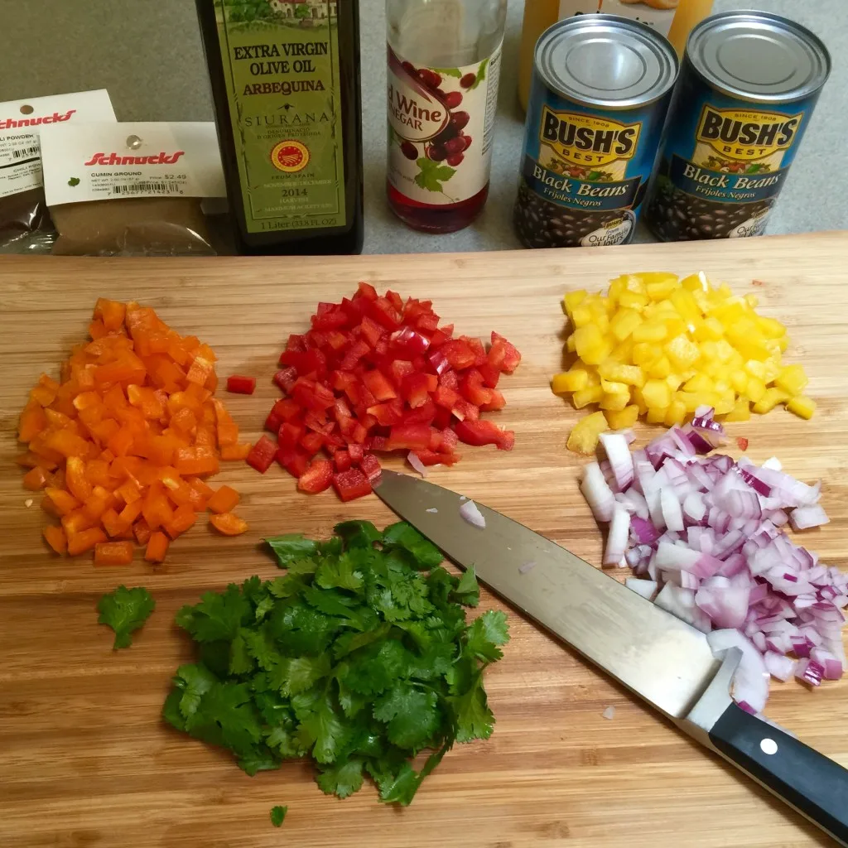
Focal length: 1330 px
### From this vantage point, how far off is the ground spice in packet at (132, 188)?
I'd say 73.2 cm.

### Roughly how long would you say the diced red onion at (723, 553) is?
My estimate is 15.7 cm.

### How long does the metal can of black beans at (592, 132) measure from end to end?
Maybe 12.0 cm.

